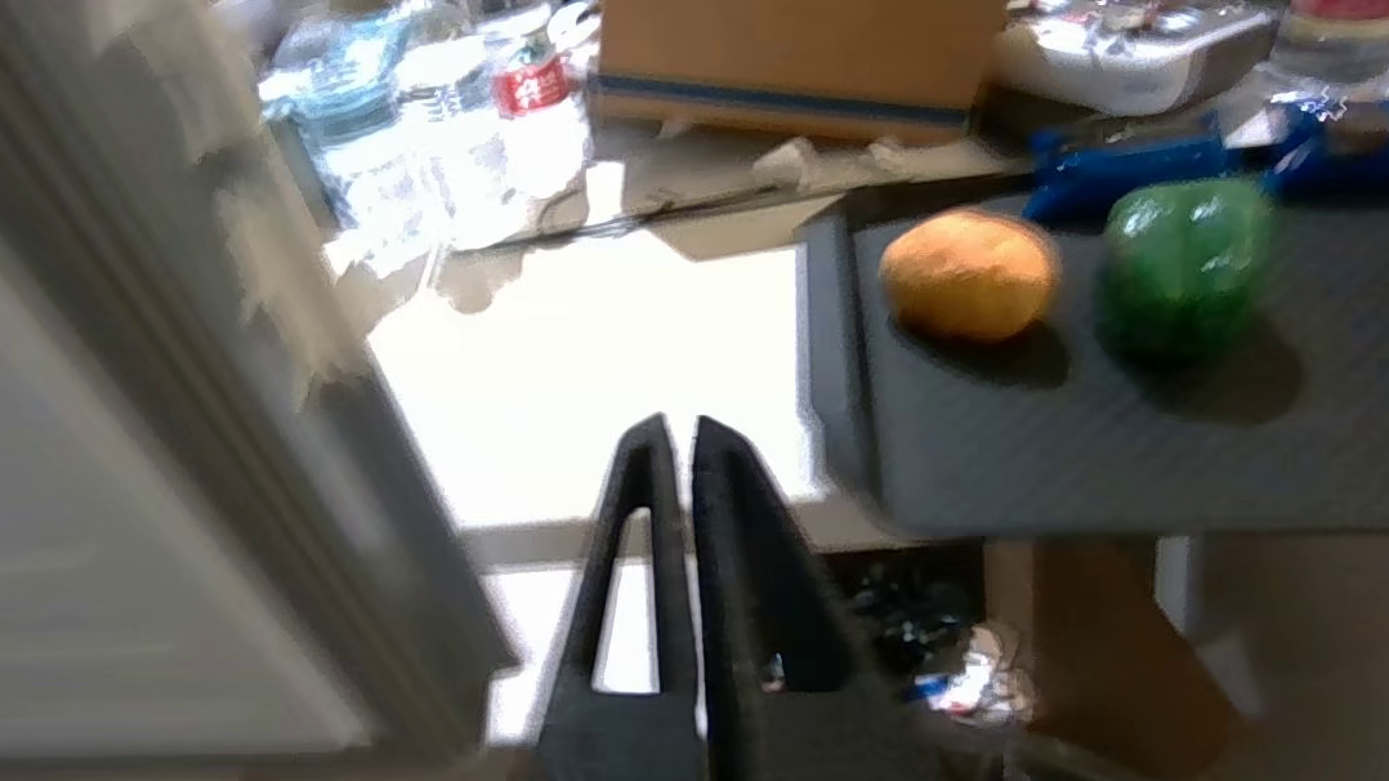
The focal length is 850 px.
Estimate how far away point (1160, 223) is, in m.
0.41
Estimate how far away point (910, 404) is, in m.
0.44
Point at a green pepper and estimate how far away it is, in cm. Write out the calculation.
Location: (1191, 230)
Edge pixels: (1177, 363), (1191, 181)
Size in pixels = sqrt((1191 - 1177)**2 + (363 - 181)**2) = 183 px
Actual size ~ 8.8 cm
Depth = focal length * actual size / size in pixels = 850 * 8.8 / 183 = 40.9 cm
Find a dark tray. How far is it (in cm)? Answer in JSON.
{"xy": [1024, 440], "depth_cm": 41.1}
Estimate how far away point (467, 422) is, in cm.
52.9
